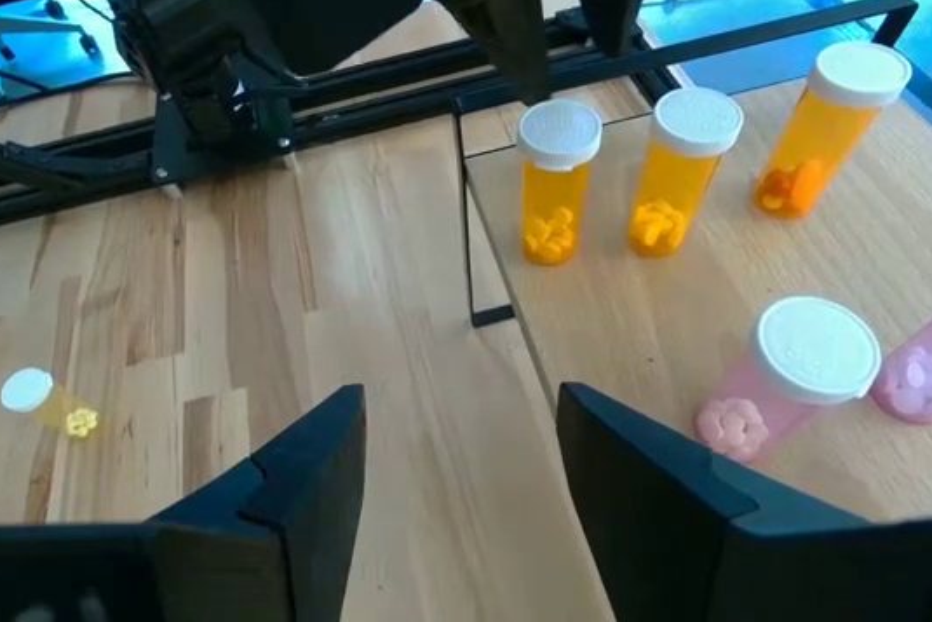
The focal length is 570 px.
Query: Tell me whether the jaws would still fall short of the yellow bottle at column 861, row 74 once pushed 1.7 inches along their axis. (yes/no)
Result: Yes.
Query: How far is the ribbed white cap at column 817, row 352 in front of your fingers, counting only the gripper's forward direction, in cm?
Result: 2.4
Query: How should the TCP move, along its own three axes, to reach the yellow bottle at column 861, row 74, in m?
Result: 0.133 right / 0.063 up / 0.101 forward
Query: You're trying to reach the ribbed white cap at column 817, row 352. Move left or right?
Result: right
